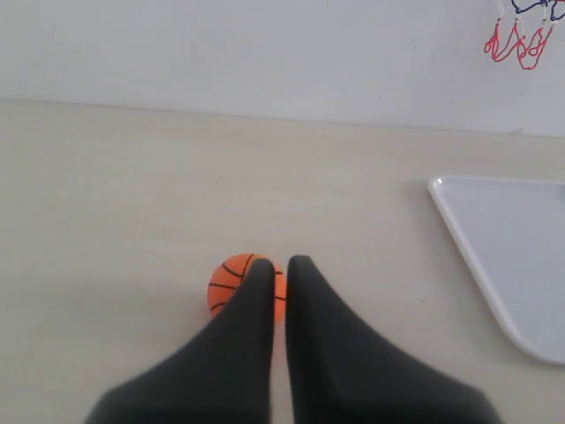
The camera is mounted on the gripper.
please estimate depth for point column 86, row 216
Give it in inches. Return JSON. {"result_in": 17.6}
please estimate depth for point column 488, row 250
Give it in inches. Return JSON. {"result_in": 17.2}
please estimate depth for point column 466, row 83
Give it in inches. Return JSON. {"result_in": 25.9}
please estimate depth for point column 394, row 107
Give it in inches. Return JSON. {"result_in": 26.8}
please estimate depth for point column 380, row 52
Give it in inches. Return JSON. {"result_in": 24.8}
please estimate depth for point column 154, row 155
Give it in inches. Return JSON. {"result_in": 22.3}
